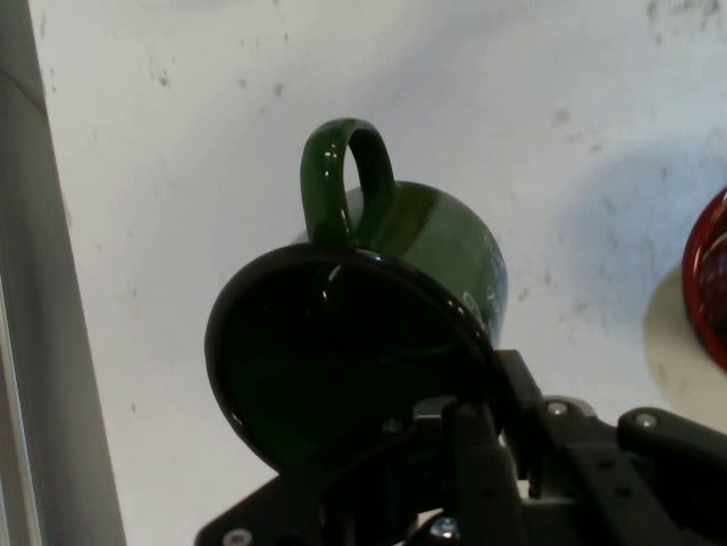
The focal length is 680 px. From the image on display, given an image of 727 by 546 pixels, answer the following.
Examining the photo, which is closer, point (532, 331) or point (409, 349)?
point (409, 349)

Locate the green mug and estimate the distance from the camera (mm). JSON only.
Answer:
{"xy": [352, 341], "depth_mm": 236}

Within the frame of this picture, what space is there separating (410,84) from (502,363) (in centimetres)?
27.7

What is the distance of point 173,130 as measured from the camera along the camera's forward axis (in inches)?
18.52

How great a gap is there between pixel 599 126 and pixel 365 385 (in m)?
0.219

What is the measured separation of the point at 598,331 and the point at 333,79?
0.720 feet

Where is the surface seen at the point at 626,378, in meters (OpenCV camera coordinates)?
(0.133, 0.053, 0.351)

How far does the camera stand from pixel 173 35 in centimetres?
47.9

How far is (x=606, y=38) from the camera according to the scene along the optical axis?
37.2 cm

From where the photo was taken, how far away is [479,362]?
0.166 meters

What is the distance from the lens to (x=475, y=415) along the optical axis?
141 millimetres

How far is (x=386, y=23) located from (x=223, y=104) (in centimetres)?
12.0

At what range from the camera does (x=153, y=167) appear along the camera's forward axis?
47.3cm

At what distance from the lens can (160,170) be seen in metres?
0.471

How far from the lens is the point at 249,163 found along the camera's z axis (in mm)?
445

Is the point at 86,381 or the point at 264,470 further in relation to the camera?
the point at 86,381

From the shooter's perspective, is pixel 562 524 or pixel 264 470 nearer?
pixel 562 524

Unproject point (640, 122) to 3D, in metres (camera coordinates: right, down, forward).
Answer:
(0.143, -0.078, 0.360)
